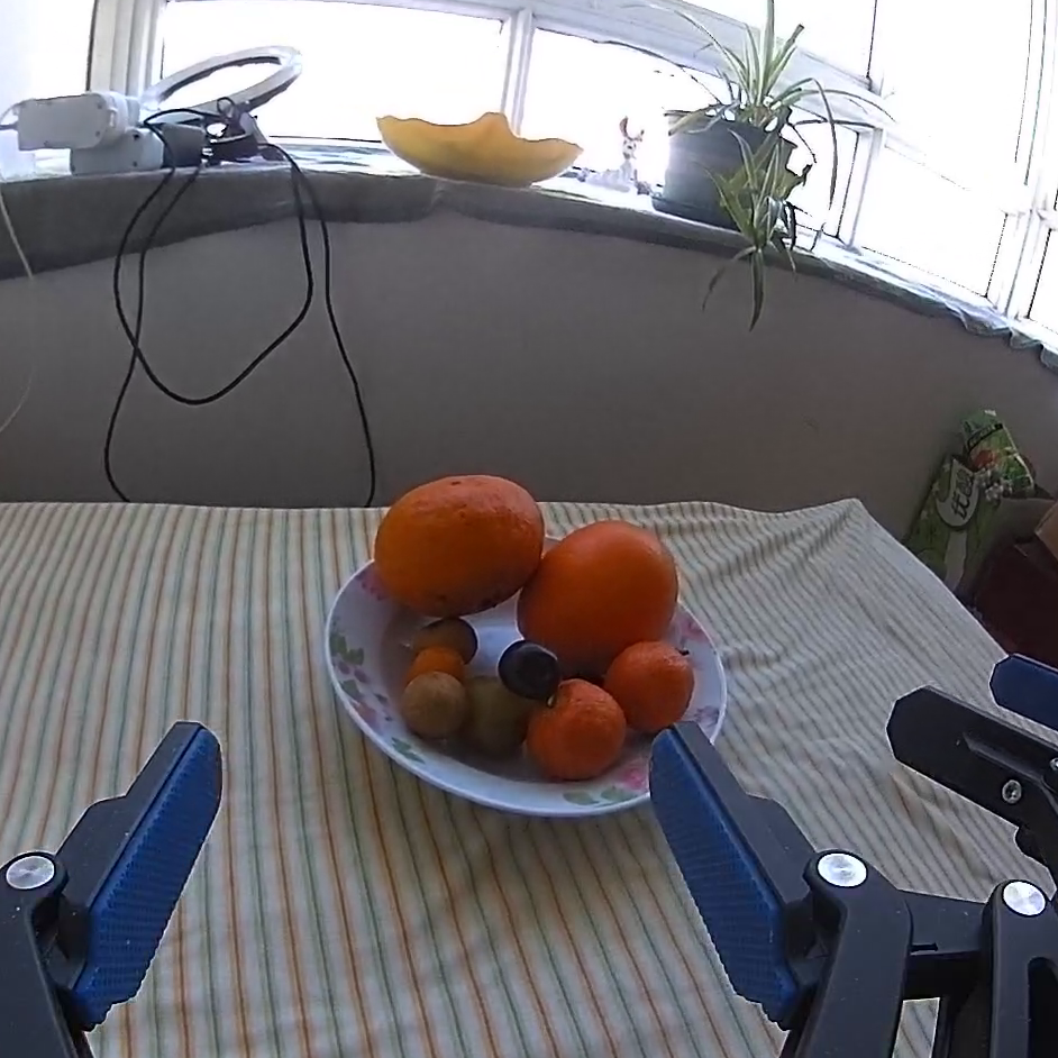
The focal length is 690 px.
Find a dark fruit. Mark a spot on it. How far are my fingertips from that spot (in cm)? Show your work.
Where the fingertips would meet: pixel (435, 728), depth ≈ 13.1 cm
Dark fruit: pixel (495, 726), depth ≈ 25.5 cm
Ahead = object depth - fingertip depth = 25.5 - 13.1 = 12.4 cm
Right of the fingertips ≈ 2.3 cm
Down from the fingertips ≈ 3.2 cm
Total distance = √(ahead² + right² + down²) = √(12.4² + 2.3² + 3.2²) = 13.0 cm
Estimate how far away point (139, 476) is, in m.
0.57
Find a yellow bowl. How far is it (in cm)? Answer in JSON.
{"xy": [483, 148], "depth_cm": 48.0}
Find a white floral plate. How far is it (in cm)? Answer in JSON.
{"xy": [365, 635], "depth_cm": 29.3}
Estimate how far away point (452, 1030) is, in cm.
17.3
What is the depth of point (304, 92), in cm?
103.9
